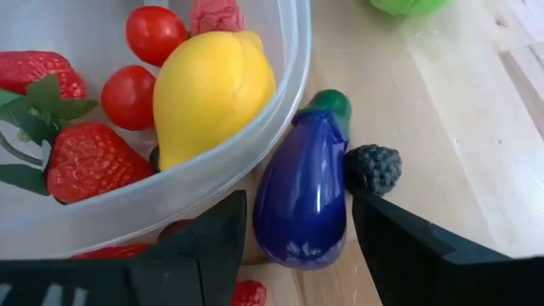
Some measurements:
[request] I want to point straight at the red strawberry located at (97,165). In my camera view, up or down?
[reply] Up
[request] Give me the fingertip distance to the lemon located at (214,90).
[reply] 0.054 metres
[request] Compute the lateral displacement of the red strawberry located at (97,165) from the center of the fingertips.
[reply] 0.071 metres to the left
